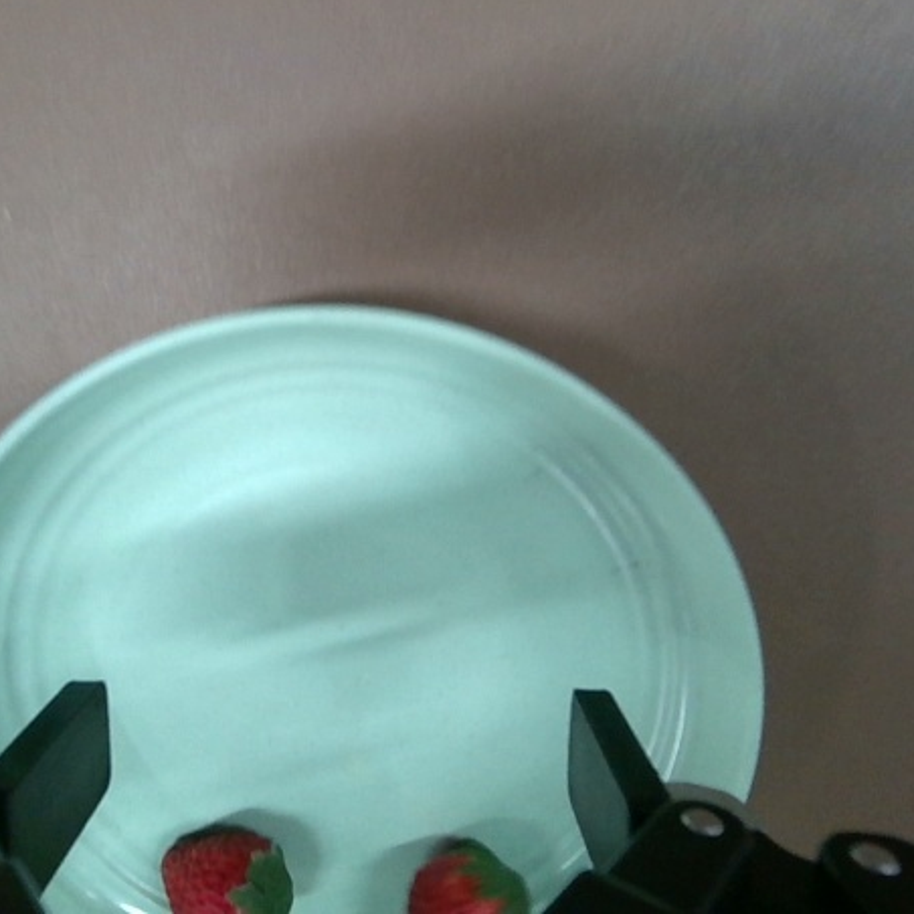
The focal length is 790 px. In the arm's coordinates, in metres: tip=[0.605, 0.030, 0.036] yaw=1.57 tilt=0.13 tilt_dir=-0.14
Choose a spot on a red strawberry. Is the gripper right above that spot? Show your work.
Red strawberry: pixel (225, 868)
Spot straight below the gripper: (352, 652)
Error right in the image ~ -0.033 m
Error up in the image ~ -0.055 m
Image right, in the arm's axes = (cos(yaw), sin(yaw)) = (cos(1.57), sin(1.57)) = (0.001, 1.000)
Image up, in the arm's axes = (-sin(yaw), cos(yaw)) = (-1.000, 0.001)
Move = error right * image right + error up * image up = -0.033 * (0.001, 1.000) + (-0.055) * (-1.000, 0.001) = (0.055, -0.033) m
Target = tip + move = (0.605, 0.030) + (0.055, -0.033) = (0.660, -0.003) m
Distance to move = sqrt(0.055**2 + (-0.033)**2) = 0.064 m
Lined up (within 0.02 m)? 0.064 >= 0.02, so no
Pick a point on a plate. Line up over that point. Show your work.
Plate: pixel (340, 544)
Spot straight below the gripper: (352, 652)
Error right in the image ~ -0.002 m
Error up in the image ~ 0.029 m
Image right, in the arm's axes = (cos(yaw), sin(yaw)) = (cos(1.57), sin(1.57)) = (0.001, 1.000)
Image up, in the arm's axes = (-sin(yaw), cos(yaw)) = (-1.000, 0.001)
Move = error right * image right + error up * image up = -0.002 * (0.001, 1.000) + 0.029 * (-1.000, 0.001) = (-0.029, -0.002) m
Target = tip + move = (0.605, 0.030) + (-0.029, -0.002) = (0.576, 0.028) m
Distance to move = sqrt((-0.029)**2 + (-0.002)**2) = 0.029 m
Lined up already (within 0.02 m)? 0.029 >= 0.02, so no
